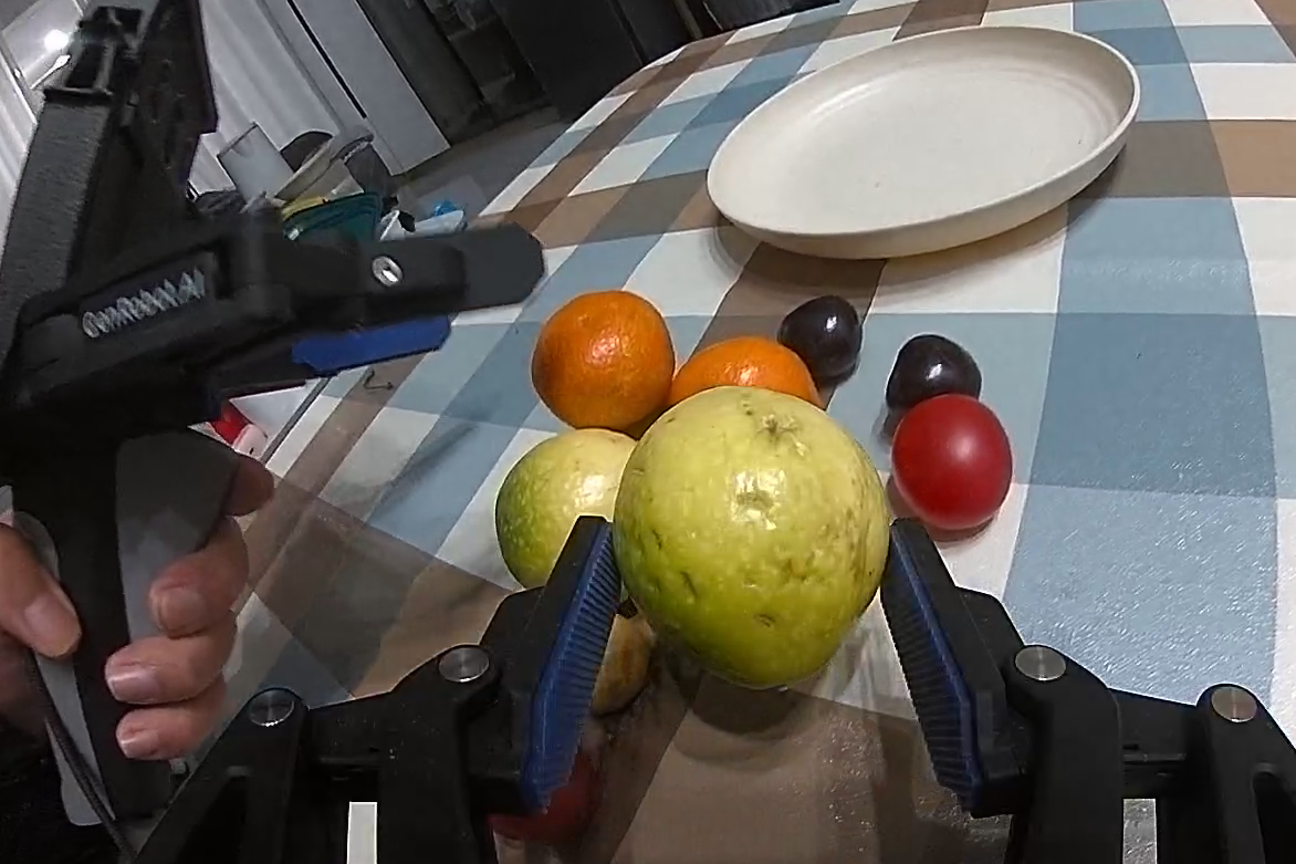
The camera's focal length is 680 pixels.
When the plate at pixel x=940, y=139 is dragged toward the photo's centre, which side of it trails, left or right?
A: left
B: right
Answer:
B
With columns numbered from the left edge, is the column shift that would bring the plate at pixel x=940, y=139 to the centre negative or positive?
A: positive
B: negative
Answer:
B
